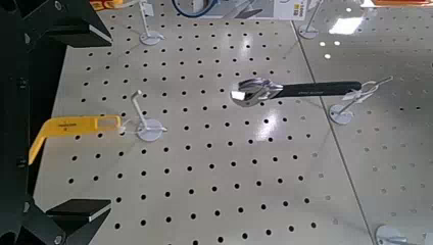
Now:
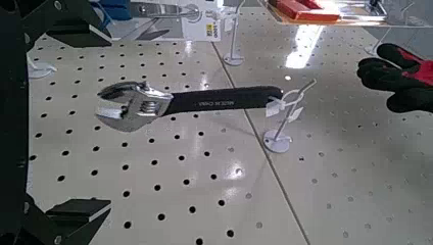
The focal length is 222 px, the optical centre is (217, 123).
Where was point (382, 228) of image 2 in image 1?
[415, 191]
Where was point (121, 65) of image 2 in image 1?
[212, 35]
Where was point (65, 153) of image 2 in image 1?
[184, 109]
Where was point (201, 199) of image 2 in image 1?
[280, 153]
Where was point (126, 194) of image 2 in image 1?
[228, 143]
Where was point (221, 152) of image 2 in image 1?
[295, 119]
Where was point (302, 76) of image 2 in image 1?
[372, 53]
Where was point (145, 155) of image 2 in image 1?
[239, 116]
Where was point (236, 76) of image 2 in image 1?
[309, 49]
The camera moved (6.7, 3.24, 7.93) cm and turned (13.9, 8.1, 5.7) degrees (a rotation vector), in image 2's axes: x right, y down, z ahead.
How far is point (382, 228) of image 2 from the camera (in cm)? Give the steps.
Same point in image 1: (415, 191)
Lens distortion: small
Corrected for the turn = (415, 191) rotated by (-13.9, -8.1, -5.7) degrees = (387, 225)
Shift in x = 387 - 382 = 5 px, too small to triangulate
Estimated depth: about 22.1 cm
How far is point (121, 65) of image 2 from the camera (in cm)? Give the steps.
Same point in image 1: (212, 35)
Lens distortion: small
Corrected for the turn = (212, 35) rotated by (-13.9, -8.1, -5.7) degrees = (176, 94)
Shift in x = 176 - 121 = 55 px
Pixels from centre = 176 - 217 = -41 px
Depth = (focal length * move right - pixels from centre * move ahead) / shift = (222 * 6.7 - (-41) * 7.93) / 55 = (1487.4 - (-325.13)) / 55 = 1812.53 / 55 = 33.0 cm
